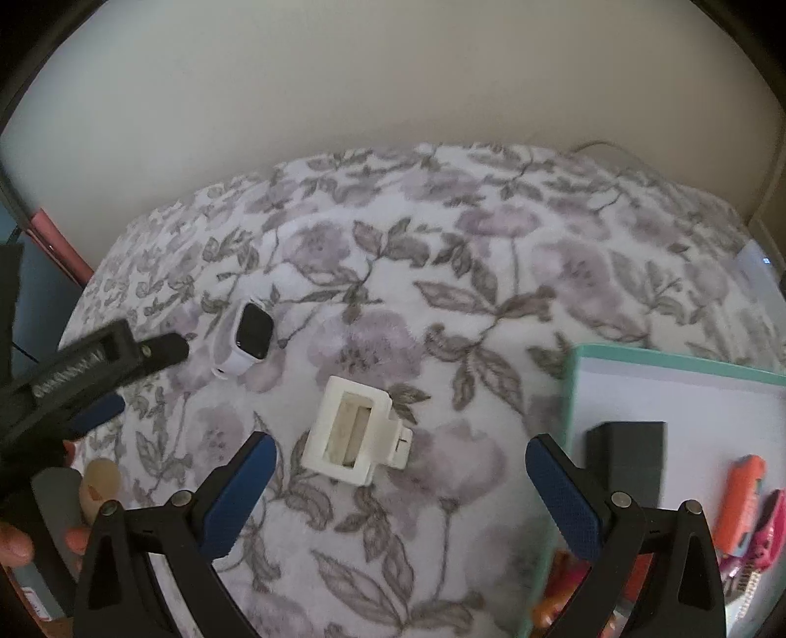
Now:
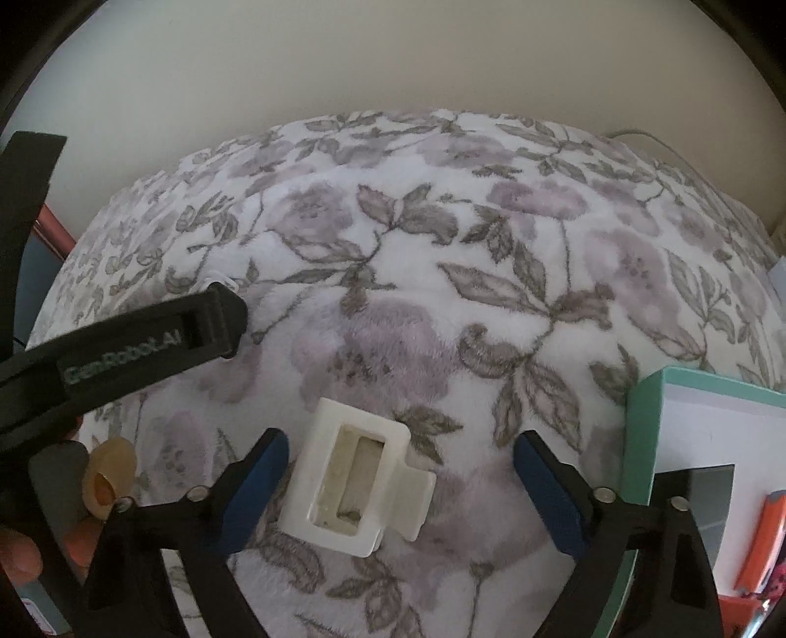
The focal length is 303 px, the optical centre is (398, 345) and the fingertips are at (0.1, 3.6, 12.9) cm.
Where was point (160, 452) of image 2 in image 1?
[204, 435]
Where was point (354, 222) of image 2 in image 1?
[351, 252]
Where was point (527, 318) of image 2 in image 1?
[478, 317]
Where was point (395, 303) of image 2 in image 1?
[380, 313]
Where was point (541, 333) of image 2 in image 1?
[486, 327]
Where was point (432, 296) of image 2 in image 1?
[408, 306]
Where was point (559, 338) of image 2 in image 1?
[502, 330]
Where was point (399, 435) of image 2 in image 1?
[383, 399]
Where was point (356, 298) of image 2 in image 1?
[353, 310]
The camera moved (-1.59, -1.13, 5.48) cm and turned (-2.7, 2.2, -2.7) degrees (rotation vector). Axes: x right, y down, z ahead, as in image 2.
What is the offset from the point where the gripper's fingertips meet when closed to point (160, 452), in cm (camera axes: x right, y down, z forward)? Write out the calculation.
Match in image 1: (204, 435)
Lens distortion: too large to triangulate
Estimated depth: about 13.0 cm
Right of the camera: about -14.1 cm
Down from the camera: about 6.4 cm
From the fingertips = (right, down, depth) - fingertips = (-14.1, 6.4, 13.0) - (0.1, 3.6, 12.9) = (-14.2, 2.8, 0.1) cm
Between the fingers? no
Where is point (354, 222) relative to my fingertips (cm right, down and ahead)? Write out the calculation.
Match in image 1: (351, 252)
Lens distortion: too large to triangulate
Estimated depth: about 17.7 cm
Right of the camera: about -2.7 cm
Down from the camera: about -7.7 cm
From the fingertips = (right, down, depth) - fingertips = (-2.7, -7.7, 17.7) - (0.1, 3.6, 12.9) = (-2.8, -11.3, 4.8) cm
Between the fingers? no
